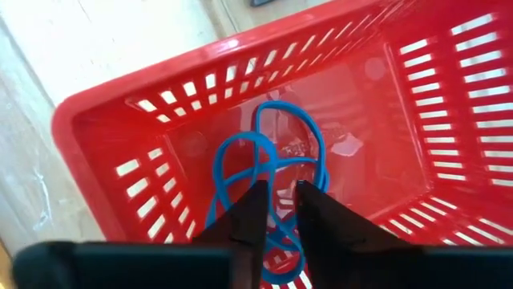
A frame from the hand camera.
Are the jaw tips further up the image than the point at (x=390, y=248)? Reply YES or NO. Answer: YES.
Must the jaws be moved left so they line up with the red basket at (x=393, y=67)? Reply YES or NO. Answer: NO.
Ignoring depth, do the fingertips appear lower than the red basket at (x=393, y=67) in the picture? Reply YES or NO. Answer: YES.
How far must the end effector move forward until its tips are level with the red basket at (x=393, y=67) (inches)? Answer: 1.9 inches.
